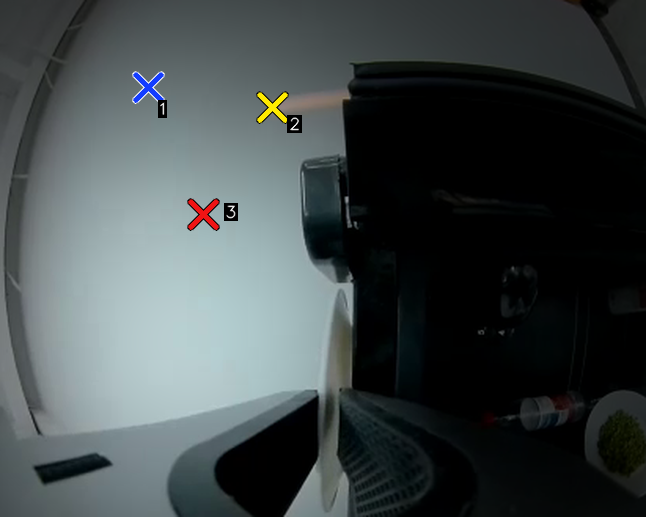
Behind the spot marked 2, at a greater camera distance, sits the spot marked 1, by 0.077 m.
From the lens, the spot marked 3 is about 0.507 m away.
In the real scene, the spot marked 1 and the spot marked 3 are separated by 0.526 m, point to point.
